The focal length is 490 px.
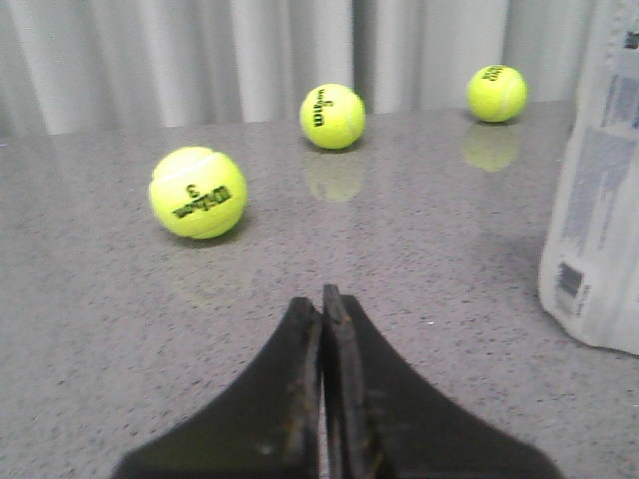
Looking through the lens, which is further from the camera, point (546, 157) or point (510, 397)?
point (546, 157)

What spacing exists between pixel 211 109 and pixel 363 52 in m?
0.21

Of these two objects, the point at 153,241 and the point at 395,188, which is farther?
the point at 395,188

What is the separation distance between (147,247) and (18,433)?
156 millimetres

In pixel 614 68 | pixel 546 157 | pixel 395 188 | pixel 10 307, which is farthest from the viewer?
pixel 546 157

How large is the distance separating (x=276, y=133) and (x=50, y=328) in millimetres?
350

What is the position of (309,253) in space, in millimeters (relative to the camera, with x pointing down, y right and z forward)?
(26, -8, 344)

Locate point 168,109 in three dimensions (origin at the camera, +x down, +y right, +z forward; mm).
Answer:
(-130, -184, 593)

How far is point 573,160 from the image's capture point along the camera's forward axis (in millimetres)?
231

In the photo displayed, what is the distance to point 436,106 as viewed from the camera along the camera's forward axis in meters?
0.69

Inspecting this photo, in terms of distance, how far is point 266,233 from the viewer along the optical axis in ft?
1.22

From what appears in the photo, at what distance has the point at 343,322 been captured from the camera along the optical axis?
103 mm

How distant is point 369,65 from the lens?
2.095 ft

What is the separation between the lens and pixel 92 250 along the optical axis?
1.165 feet

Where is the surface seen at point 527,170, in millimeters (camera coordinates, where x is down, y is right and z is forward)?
(-44, 191, 454)

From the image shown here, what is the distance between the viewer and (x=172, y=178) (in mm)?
331

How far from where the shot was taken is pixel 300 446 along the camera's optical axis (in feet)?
0.20

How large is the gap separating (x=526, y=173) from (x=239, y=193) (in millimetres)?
265

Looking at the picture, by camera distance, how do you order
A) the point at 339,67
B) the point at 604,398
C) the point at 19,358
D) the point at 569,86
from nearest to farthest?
1. the point at 604,398
2. the point at 19,358
3. the point at 339,67
4. the point at 569,86

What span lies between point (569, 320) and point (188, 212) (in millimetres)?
240

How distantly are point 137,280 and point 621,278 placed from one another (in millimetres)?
275

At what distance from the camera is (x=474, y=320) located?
0.28m
